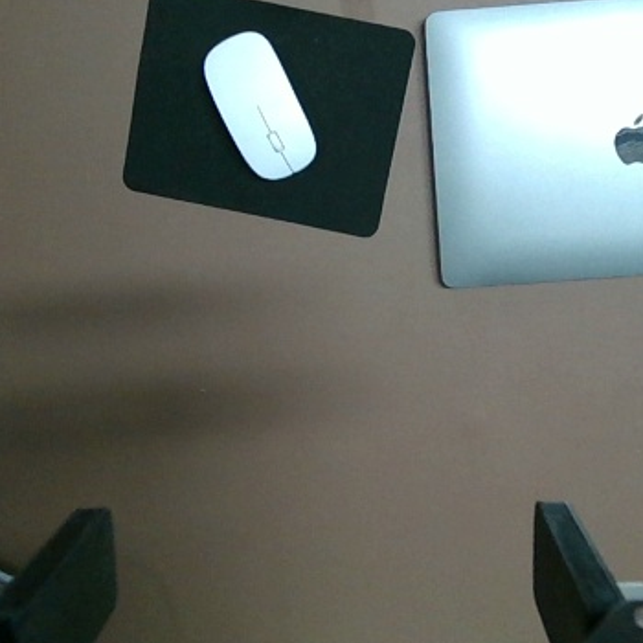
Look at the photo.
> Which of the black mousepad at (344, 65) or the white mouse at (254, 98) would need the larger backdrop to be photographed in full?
The black mousepad
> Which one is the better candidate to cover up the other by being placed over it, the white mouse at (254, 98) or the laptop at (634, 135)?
The laptop
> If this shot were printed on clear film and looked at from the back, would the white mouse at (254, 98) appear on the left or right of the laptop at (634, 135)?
Right
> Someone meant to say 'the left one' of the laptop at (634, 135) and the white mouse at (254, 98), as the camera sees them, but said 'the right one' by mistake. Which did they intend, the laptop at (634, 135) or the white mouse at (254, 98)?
The white mouse
